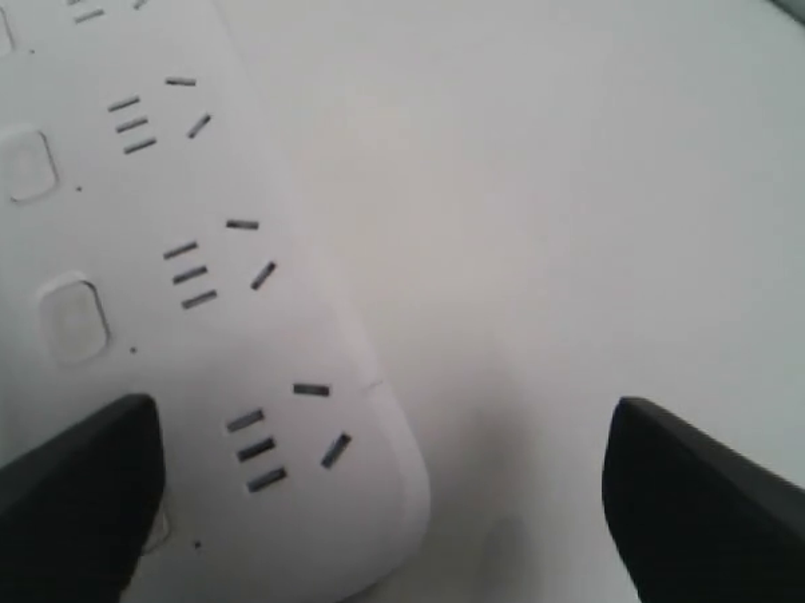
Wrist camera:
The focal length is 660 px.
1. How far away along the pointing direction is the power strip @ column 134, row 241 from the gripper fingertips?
Estimated 4.2cm.
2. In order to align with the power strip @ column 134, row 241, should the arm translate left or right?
Looks like left.
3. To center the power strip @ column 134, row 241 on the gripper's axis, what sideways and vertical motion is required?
Shift 5.5cm to the left and 3.3cm up.
